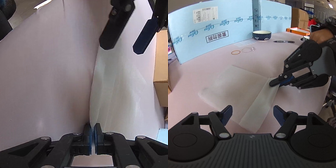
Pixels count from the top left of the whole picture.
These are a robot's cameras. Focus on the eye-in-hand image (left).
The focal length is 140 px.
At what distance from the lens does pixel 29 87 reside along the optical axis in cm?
11.1

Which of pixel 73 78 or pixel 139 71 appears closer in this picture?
pixel 73 78

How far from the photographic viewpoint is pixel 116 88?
21.8 cm

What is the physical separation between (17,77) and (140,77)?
0.913 ft

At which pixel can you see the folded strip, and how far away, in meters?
(101, 87), 0.187 meters

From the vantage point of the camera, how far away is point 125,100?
0.794ft

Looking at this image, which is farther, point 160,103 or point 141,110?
point 160,103

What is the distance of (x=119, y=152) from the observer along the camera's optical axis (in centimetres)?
7.0

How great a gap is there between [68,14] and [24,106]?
0.108 metres

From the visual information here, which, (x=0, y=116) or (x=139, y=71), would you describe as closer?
(x=0, y=116)

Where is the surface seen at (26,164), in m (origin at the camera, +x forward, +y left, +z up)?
(0.054, 0.027, -0.036)

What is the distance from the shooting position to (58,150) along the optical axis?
0.074 m

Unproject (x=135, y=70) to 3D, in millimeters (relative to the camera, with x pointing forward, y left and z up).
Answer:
(286, -105, 29)

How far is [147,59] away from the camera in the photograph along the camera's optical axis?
0.375m

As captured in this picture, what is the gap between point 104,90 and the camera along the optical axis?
19.1 cm

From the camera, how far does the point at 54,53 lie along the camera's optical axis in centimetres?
13.2

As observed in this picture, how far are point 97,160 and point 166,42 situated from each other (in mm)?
505

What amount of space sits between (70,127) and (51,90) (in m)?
0.044
